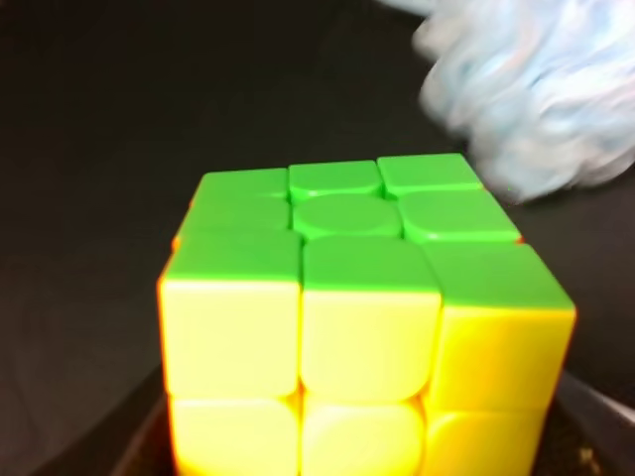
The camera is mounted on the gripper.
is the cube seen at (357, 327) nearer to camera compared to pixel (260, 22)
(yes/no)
Yes
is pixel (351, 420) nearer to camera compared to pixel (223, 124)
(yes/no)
Yes
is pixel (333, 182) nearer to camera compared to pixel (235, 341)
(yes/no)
No
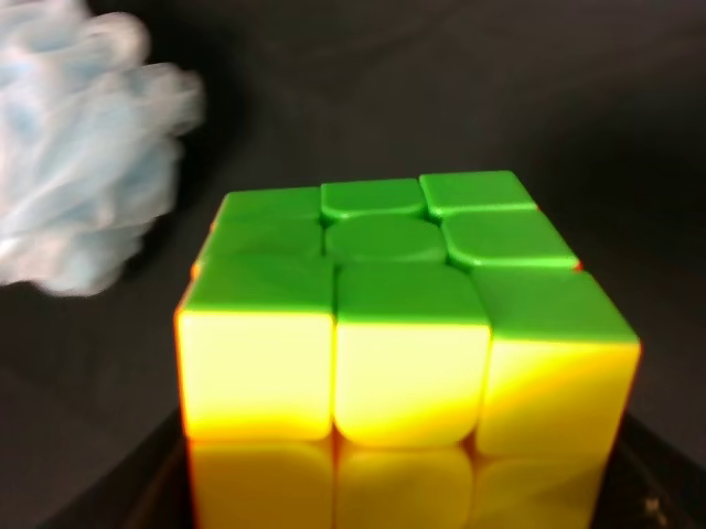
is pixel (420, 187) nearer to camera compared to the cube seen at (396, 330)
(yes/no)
No
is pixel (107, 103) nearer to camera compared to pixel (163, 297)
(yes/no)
Yes
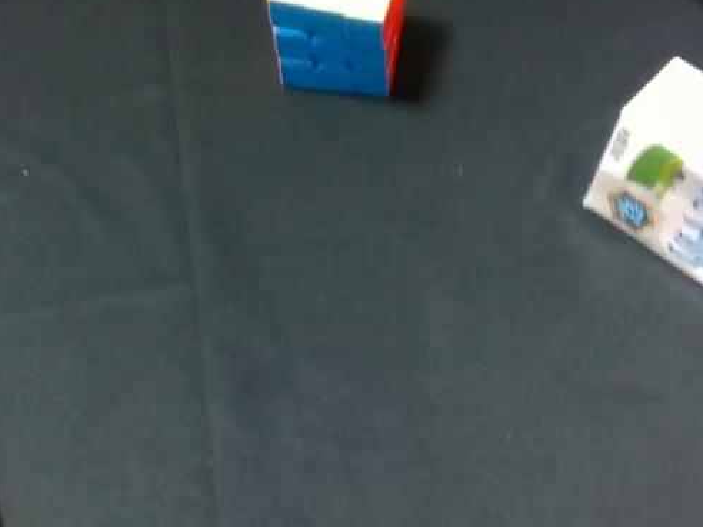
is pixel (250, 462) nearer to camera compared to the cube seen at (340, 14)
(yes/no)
Yes
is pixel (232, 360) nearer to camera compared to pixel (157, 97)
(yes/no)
Yes
